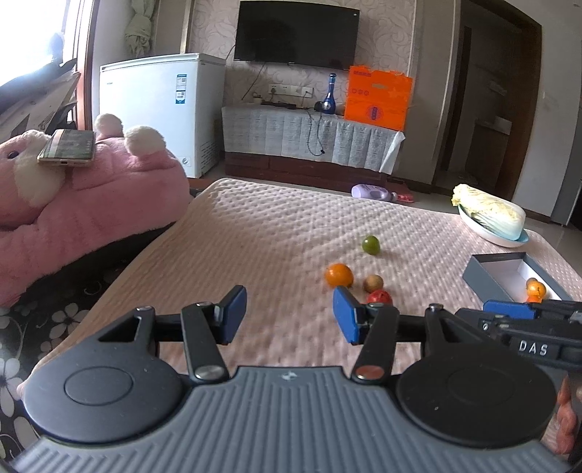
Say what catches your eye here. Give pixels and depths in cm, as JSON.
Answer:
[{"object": "phone", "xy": [67, 147], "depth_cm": 26.0}, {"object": "wall television", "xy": [297, 35], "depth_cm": 166.5}, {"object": "white freezer", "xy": [159, 106], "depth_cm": 147.0}, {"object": "pink plush toy", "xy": [91, 189], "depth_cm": 26.3}]

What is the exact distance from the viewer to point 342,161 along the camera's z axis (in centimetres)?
177.2

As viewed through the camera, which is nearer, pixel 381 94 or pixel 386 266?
pixel 386 266

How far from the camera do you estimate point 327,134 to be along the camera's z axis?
169.0cm

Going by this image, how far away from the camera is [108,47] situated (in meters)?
1.433

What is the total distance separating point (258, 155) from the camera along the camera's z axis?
1.830 metres

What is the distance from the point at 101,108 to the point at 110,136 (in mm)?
1627

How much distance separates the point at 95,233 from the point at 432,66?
2357 mm

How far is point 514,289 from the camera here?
33.0 centimetres

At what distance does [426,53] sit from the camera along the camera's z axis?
162.7 centimetres

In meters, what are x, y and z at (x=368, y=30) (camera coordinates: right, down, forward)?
(0.603, -1.536, 1.632)

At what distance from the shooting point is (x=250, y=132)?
1757 mm

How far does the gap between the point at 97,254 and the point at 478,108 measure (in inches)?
156.97

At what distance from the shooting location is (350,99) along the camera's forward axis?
5.195 ft

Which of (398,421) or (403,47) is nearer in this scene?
(398,421)

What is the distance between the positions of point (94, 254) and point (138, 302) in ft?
0.255

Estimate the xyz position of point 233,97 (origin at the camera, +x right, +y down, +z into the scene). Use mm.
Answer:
(-469, -1074, 2013)

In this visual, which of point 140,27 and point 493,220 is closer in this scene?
point 493,220
